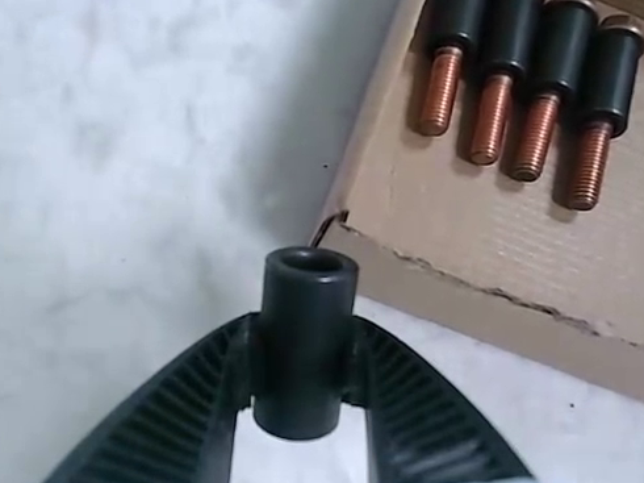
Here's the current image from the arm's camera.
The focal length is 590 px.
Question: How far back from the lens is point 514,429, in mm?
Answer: That's 174 mm.

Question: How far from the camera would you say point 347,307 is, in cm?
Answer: Roughly 12.1 cm.

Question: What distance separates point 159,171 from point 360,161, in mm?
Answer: Roughly 74 mm.

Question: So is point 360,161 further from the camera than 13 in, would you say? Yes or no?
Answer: No

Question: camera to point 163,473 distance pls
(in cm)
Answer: About 8.4 cm.

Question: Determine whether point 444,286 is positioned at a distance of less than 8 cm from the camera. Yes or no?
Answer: No

